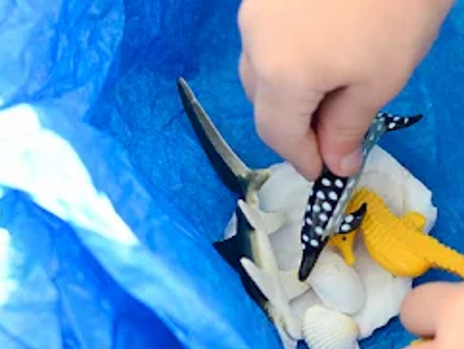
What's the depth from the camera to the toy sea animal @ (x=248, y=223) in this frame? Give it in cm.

51.6

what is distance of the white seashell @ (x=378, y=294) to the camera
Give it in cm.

53.6

